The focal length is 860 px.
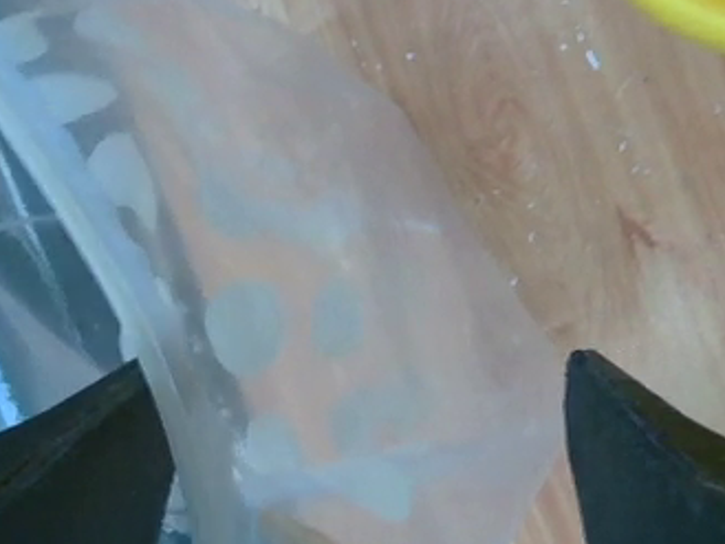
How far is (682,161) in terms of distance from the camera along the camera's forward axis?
348 millimetres

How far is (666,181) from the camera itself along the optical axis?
1.153 feet

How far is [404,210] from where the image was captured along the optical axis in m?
0.38

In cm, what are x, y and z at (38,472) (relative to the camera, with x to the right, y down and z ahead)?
(-3.5, 2.2, 9.5)

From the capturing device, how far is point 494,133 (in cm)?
37.0

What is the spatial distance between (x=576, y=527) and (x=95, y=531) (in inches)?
12.59

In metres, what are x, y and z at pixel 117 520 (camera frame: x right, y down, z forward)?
(-0.034, 0.034, 0.120)

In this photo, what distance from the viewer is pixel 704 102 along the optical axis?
1.120 feet

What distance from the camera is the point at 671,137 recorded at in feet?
1.14

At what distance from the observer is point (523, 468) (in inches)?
15.22

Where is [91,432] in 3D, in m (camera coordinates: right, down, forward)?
(-0.034, 0.020, 0.110)

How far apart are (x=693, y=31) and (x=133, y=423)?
99mm

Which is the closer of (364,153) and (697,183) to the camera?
(697,183)

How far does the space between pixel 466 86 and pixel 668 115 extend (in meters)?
0.09

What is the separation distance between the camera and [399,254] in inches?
15.17

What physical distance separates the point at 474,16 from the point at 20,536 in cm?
31.6

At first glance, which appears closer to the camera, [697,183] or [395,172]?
[697,183]

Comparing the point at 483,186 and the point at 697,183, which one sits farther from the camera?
the point at 483,186

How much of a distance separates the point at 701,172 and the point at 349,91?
0.15 metres

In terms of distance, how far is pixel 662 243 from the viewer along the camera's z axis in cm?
35.6

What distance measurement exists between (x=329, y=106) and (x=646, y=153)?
0.455 ft
